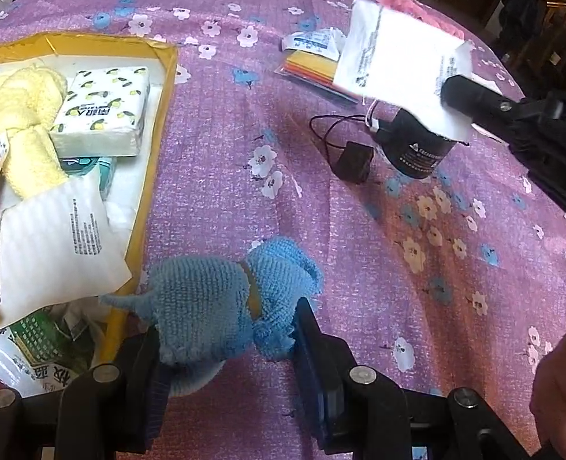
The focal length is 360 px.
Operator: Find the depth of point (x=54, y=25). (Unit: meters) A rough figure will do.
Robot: 0.25 m from the camera.
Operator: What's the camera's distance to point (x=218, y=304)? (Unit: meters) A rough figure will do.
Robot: It's 0.11 m away.
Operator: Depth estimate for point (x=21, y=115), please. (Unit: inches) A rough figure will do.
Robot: That's 6 in.
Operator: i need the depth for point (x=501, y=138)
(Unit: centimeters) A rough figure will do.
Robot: I'd say 16 cm.
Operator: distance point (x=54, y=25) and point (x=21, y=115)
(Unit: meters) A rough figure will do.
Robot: Close to 0.17 m.
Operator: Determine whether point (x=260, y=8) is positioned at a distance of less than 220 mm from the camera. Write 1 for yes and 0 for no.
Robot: 0
